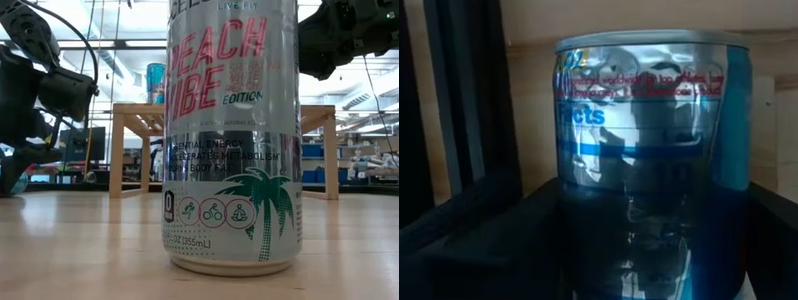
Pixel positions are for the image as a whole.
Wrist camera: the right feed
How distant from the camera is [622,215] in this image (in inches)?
2.87

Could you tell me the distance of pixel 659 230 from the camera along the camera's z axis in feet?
0.237

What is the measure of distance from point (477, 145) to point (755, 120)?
0.097 meters

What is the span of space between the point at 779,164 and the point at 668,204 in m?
0.051

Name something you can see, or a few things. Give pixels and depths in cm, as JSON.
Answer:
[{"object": "black frame rail", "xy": [453, 80], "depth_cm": 13.1}]

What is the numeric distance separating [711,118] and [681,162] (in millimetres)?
11

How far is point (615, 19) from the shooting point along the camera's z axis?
0.112 meters

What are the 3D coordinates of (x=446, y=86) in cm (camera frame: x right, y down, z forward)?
(-5.6, -2.4, 13.0)

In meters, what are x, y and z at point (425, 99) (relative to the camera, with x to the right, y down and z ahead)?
(-0.077, -0.023, 0.158)

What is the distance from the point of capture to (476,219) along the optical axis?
0.370 ft

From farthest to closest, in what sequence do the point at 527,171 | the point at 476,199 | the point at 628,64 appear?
the point at 527,171 > the point at 476,199 > the point at 628,64

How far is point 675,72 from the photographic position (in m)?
0.067

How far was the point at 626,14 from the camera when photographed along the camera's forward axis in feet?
0.363

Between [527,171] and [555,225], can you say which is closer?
[555,225]

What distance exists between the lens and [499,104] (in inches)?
5.22

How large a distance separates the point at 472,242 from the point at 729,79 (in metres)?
0.060

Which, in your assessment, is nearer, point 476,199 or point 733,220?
point 733,220

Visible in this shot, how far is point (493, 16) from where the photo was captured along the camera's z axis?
0.419 feet
